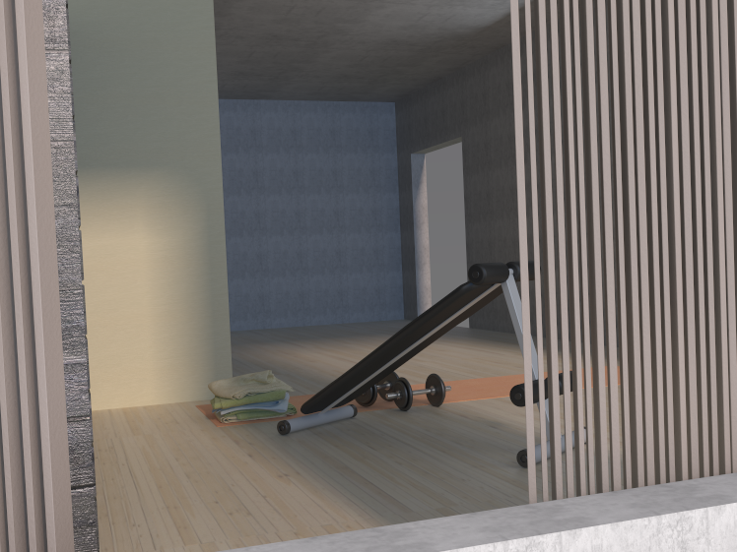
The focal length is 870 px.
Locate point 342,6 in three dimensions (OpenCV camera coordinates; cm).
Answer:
(-20, -210, 686)

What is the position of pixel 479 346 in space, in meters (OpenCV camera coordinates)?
(0.94, 0.60, 7.42)

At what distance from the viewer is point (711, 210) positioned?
2.01 m

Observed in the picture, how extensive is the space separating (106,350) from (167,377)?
14.6 inches

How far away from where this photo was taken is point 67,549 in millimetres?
1544

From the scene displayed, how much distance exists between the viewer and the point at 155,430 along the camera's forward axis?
13.8ft

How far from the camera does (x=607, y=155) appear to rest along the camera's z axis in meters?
1.88

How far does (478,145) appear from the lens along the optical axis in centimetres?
902

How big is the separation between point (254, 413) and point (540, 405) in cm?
272

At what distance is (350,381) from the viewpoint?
3.82m

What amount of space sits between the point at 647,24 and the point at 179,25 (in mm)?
3689

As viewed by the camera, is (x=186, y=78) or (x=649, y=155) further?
(x=186, y=78)

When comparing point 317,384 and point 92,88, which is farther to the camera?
point 317,384

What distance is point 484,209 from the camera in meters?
8.96

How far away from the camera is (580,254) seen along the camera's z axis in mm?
1886

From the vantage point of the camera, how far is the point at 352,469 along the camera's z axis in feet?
10.6

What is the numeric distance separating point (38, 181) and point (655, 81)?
1309 millimetres

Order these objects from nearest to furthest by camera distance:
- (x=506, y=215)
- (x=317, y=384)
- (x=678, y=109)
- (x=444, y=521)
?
(x=444, y=521), (x=678, y=109), (x=317, y=384), (x=506, y=215)

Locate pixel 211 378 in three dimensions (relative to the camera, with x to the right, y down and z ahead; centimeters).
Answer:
(-92, 60, 513)

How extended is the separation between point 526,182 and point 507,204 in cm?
41

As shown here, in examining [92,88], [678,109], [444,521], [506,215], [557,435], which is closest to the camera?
[444,521]

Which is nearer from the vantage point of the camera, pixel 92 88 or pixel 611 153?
pixel 92 88

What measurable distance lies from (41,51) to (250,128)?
9136mm
